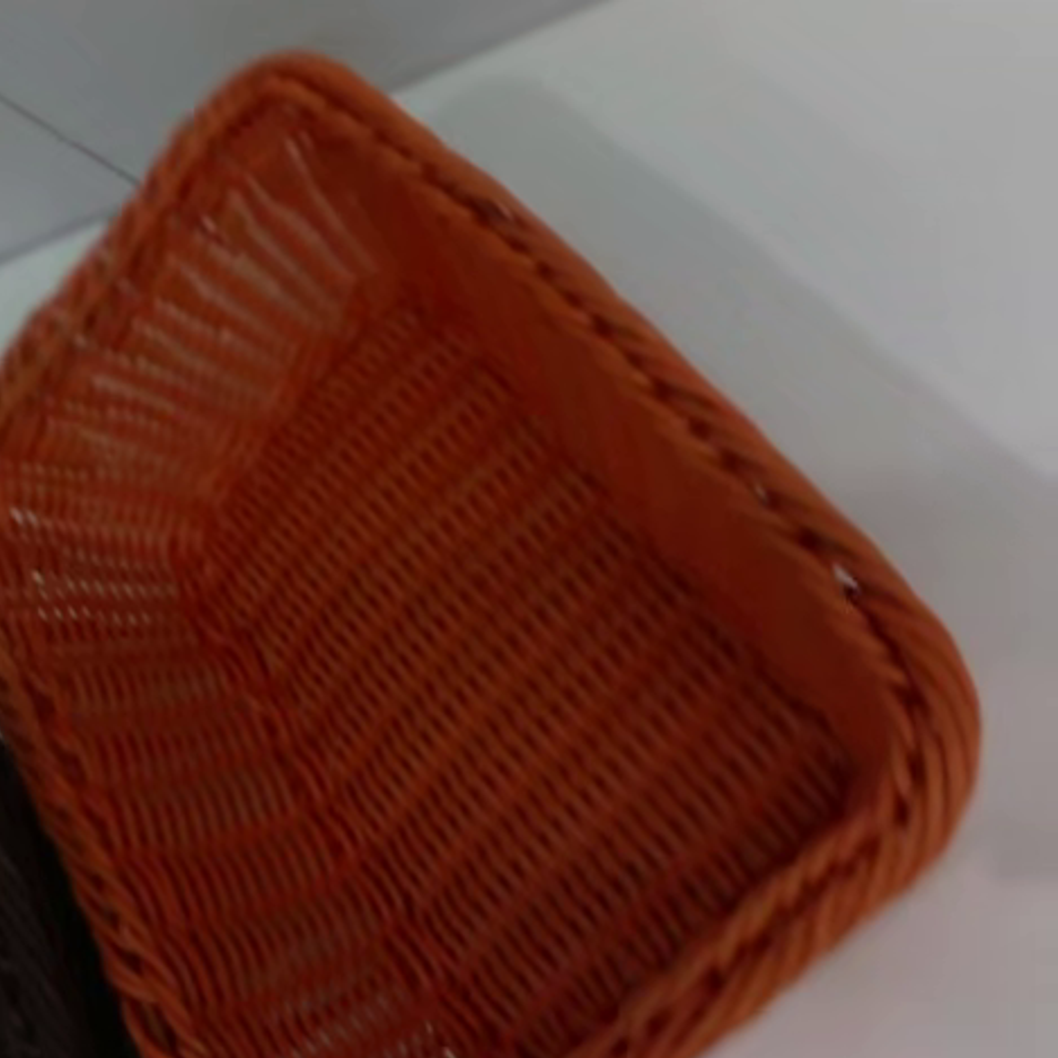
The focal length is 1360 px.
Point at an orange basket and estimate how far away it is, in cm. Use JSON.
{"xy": [452, 635], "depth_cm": 41.0}
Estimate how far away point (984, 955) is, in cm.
32.3
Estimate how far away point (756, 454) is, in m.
0.286
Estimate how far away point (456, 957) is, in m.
0.384
